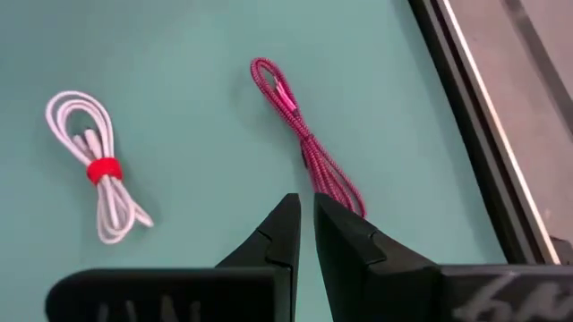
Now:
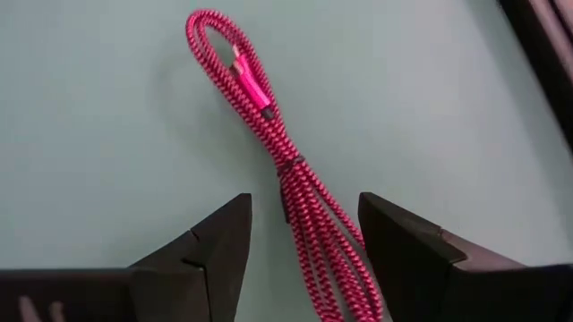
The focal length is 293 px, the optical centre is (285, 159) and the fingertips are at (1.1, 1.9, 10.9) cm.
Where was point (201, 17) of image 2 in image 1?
[260, 61]
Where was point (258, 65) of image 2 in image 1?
[287, 86]
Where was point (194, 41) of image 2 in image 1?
[256, 76]
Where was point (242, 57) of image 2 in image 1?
[279, 82]
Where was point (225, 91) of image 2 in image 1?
[272, 102]
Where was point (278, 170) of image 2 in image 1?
[300, 141]
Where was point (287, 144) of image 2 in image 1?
[305, 128]
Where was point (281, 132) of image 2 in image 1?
[302, 123]
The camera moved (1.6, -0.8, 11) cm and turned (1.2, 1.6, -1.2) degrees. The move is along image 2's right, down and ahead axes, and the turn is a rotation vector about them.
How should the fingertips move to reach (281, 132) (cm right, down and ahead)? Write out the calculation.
Same point in image 1: (302, 123)
Lens distortion: small, but the shift is too small to rely on once the turn is undone
Estimated depth ≈ 12.4 cm
Right of the camera = (x - centre x) · depth / focal length = (281 - 285) · 12.4 / 293 = -0.2 cm
Down from the camera = (y - centre y) · depth / focal length = (132 - 159) · 12.4 / 293 = -1.1 cm
Offset = (right, down, depth) - fingertips = (-0.2, -1.1, 12.4) - (1.1, 1.9, 10.9) = (-1.3, -3.0, 1.5) cm
Is that point where the fingertips would close? no
